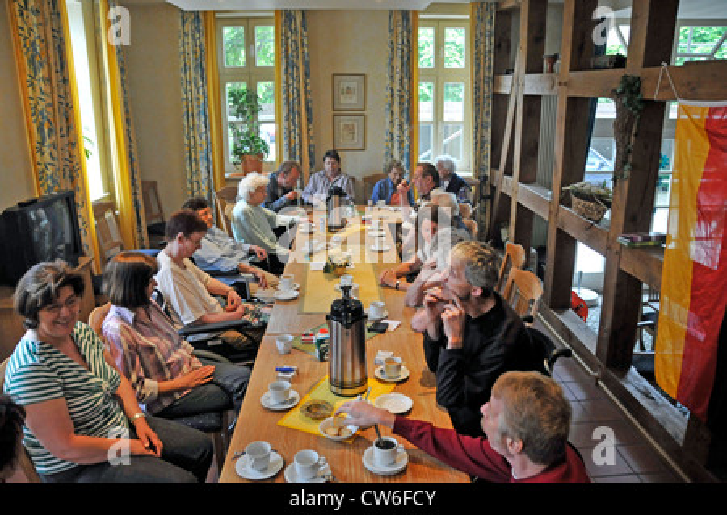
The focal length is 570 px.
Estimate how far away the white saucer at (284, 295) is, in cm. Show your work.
Edges: (273, 295), (299, 294)
Actual span ≈ 14.5 cm
Span in pixels = √((299 - 273)² + (295 - 294)²) = 26 px
Distance from the camera = focal length × actual span / span in pixels = 570 × 14.5 / 26 = 317.9 cm
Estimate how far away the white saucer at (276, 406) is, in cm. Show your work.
Edges: (260, 401), (300, 399)
Actual span ≈ 14.9 cm
Span in pixels = √((300 - 260)² + (401 - 399)²) = 40 px
Distance from the camera = focal length × actual span / span in pixels = 570 × 14.9 / 40 = 212.3 cm
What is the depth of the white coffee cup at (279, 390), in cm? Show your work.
Edges: (279, 380), (279, 404)
Actual span ≈ 8.8 cm
Span in pixels = 404 - 380 = 24 px
Distance from the camera = focal length × actual span / span in pixels = 570 × 8.8 / 24 = 209.0 cm
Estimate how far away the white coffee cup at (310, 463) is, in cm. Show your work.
Edges: (293, 463), (326, 463)
Actual span ≈ 9.8 cm
Span in pixels = 326 - 293 = 33 px
Distance from the camera = focal length × actual span / span in pixels = 570 × 9.8 / 33 = 169.3 cm
